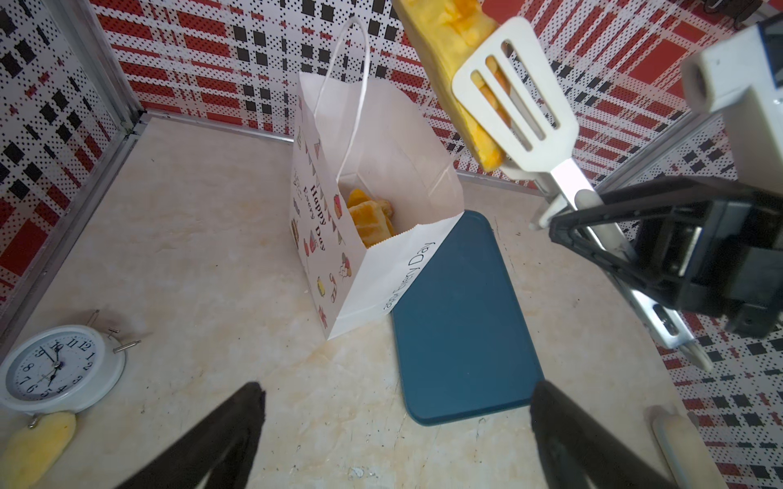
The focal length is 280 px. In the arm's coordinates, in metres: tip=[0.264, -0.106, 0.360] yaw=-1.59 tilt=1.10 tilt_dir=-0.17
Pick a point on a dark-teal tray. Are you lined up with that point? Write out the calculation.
Dark-teal tray: pixel (461, 330)
Going straight down, the gripper lands at: (319, 436)
Gap right in the picture ≈ 0.228 m
Gap up in the picture ≈ 0.151 m
Picture right, in the arm's axes = (cos(yaw), sin(yaw)) = (cos(-1.59), sin(-1.59)) = (-0.019, -1.000)
Picture up, in the arm's axes = (-sin(yaw), cos(yaw)) = (1.000, -0.019)
Move = gap right × picture right + gap up × picture up = 0.228 × (-0.019, -1.000) + 0.151 × (1.000, -0.019) = (0.147, -0.231) m
New position = tip + move = (0.264, -0.106) + (0.147, -0.231) = (0.411, -0.337) m
Length of the move = √(0.147² + (-0.231)²) = 0.274 m
Lined up (within 0.02 m)? 0.274 ≥ 0.02, so no
